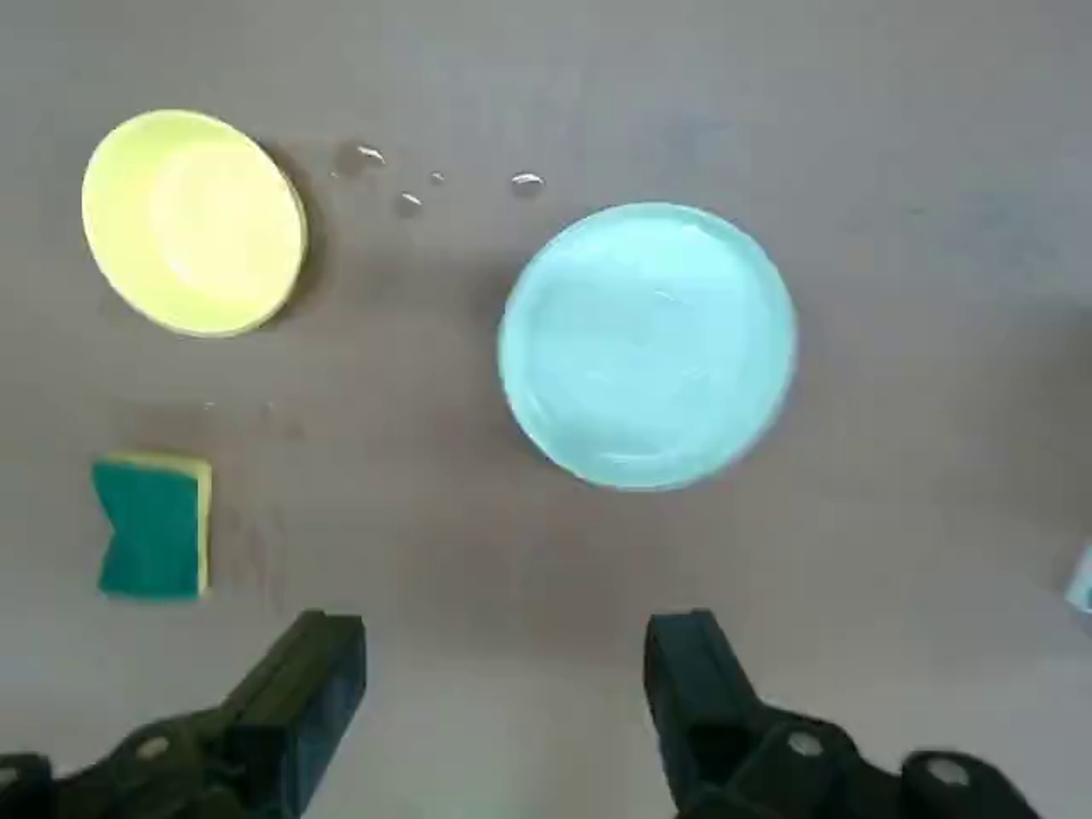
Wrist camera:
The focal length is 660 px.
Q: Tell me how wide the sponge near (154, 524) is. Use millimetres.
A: 64
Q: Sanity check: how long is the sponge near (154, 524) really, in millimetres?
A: 106
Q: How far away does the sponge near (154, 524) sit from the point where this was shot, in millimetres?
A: 447
